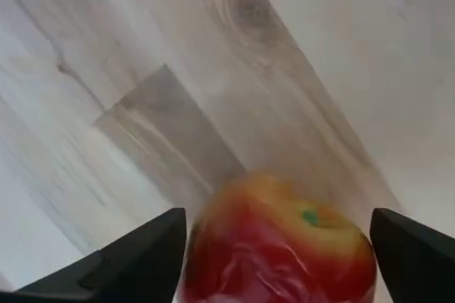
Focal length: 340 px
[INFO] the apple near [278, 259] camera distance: 8 centimeters.
